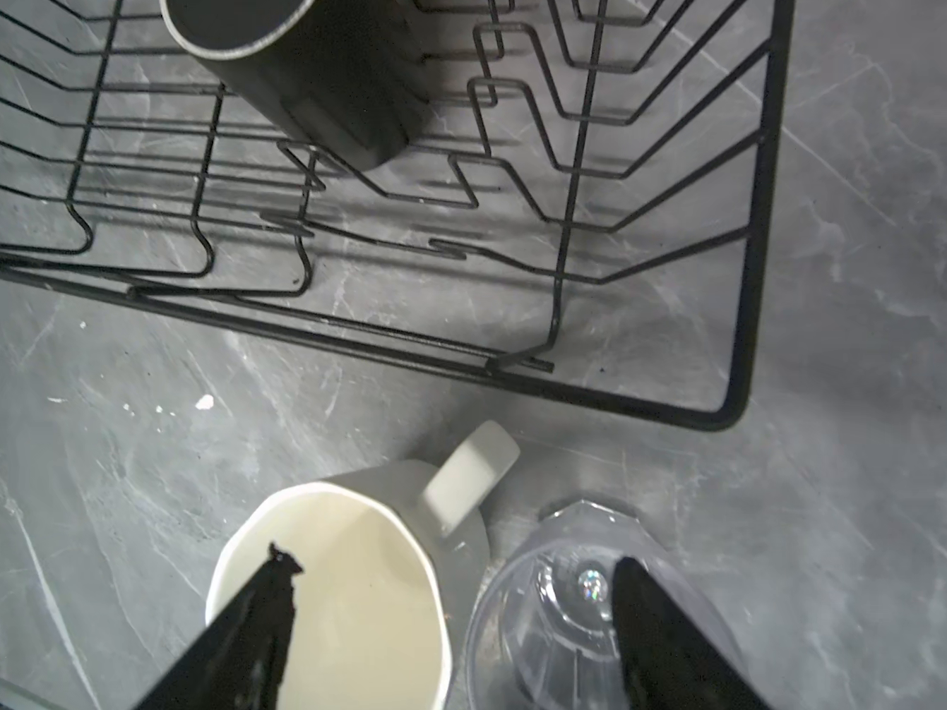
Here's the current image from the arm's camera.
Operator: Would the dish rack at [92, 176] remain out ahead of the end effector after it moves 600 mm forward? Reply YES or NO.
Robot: NO
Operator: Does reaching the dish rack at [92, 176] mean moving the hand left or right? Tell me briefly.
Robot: The lateral correction needed for the dish rack at [92, 176] is to the left.
